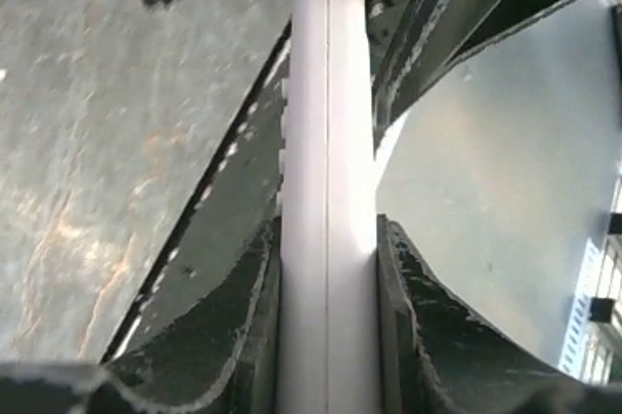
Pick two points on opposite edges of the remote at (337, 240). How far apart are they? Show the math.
True size ≈ 1.6 cm
Edges: (281, 240), (375, 240)
Size in pixels = 375 - 281 = 94 px
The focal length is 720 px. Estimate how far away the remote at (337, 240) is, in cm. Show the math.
Depth = focal length * true size / size in pixels = 720 * 1.6 / 94 = 12.3 cm
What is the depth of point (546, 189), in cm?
74.2
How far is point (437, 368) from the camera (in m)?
0.075
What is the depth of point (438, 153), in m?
0.601
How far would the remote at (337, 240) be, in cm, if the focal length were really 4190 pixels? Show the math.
Depth = focal length * true size / size in pixels = 4190 * 1.6 / 94 = 71.3 cm
